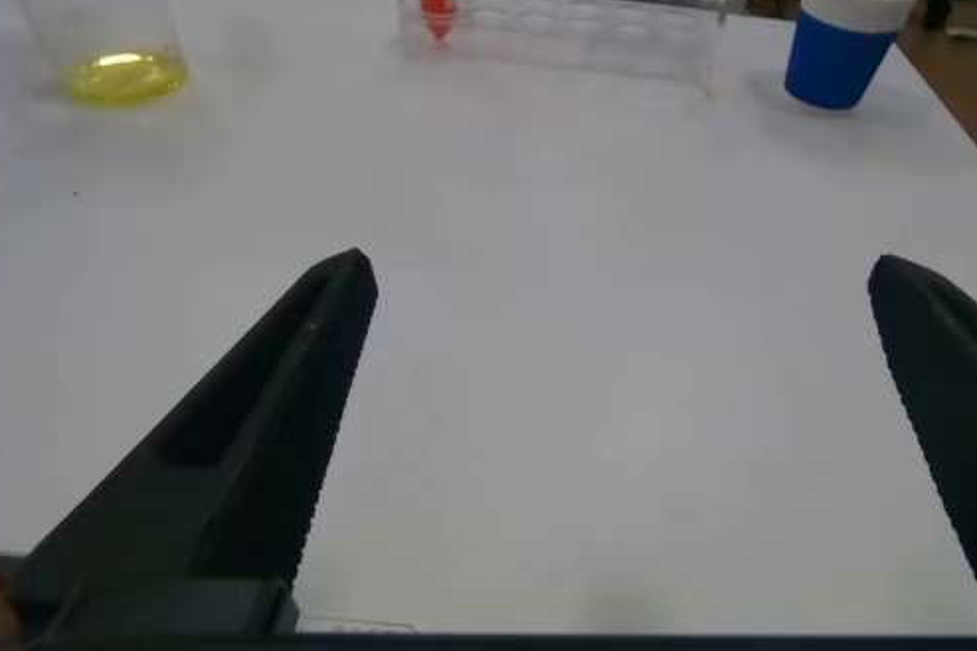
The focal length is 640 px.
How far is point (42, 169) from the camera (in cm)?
35.6
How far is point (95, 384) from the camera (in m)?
0.26
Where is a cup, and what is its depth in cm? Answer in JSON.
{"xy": [849, 16], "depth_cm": 42.7}
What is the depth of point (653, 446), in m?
0.27
